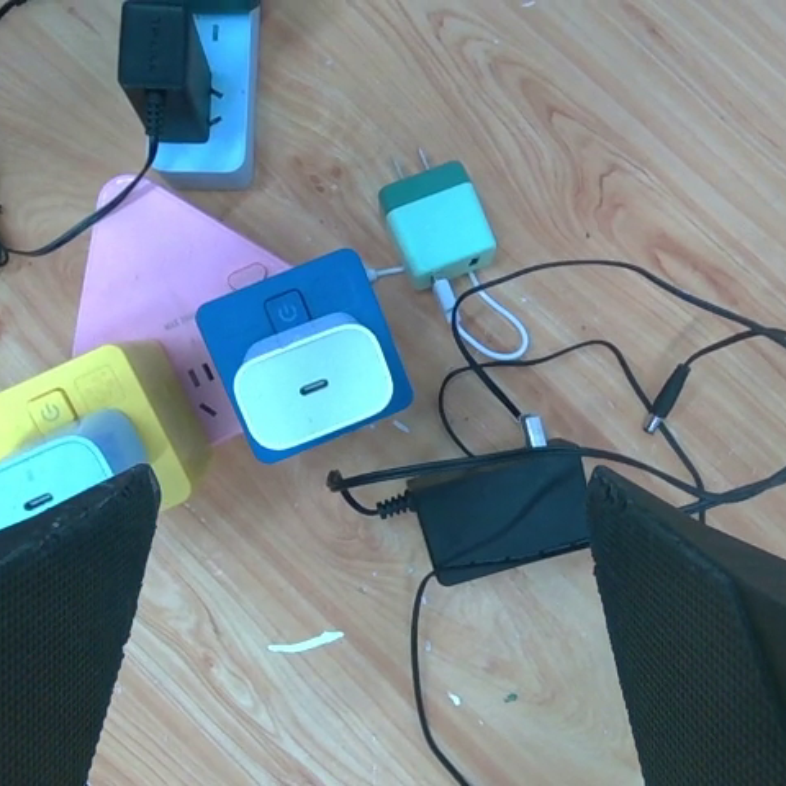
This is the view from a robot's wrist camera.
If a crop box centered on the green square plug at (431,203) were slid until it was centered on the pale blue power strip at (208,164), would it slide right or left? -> Left
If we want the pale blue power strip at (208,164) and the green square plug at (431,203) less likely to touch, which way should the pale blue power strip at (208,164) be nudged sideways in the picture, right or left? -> Left
